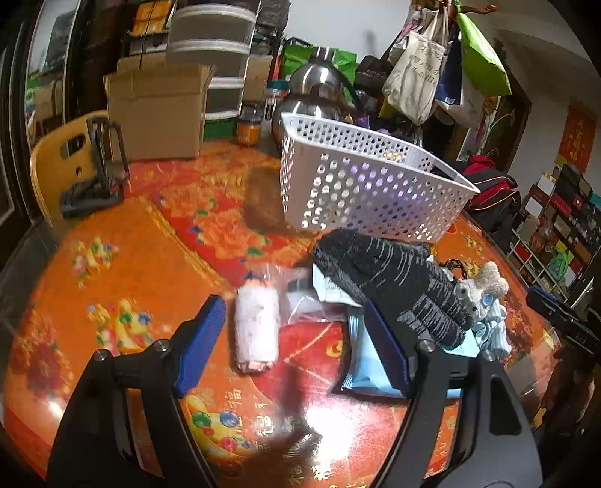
Q: How far away from the viewer does the spot at pixel (408, 136) sit?
A: The camera is 89.3 centimetres from the spot at pixel (408, 136).
Q: Is the spot at pixel (231, 310) less than 10 centimetres away from where the picture was taken? Reply YES or NO.
A: NO.
Q: Does the spot at pixel (367, 291) or the spot at pixel (134, 142) sit farther from the camera?
A: The spot at pixel (134, 142) is more distant.
Q: What's the spatial distance between the spot at pixel (367, 291) and the spot at pixel (134, 142)?
A: roughly 48.8 centimetres
Q: How far back is the spot at pixel (254, 119) relative to the spot at pixel (139, 88), as seen by the camera?
A: The gap is 21.1 centimetres.
Q: What's the 3D distance the spot at pixel (231, 310) to the spot at pixel (424, 334)?
A: About 16.7 centimetres apart.
